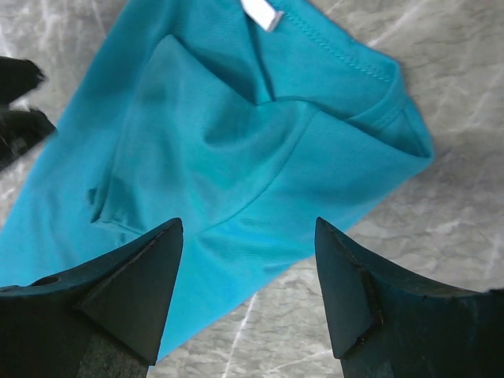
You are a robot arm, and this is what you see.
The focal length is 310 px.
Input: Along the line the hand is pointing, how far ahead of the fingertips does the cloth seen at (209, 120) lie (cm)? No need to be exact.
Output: 6
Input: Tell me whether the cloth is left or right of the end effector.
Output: left
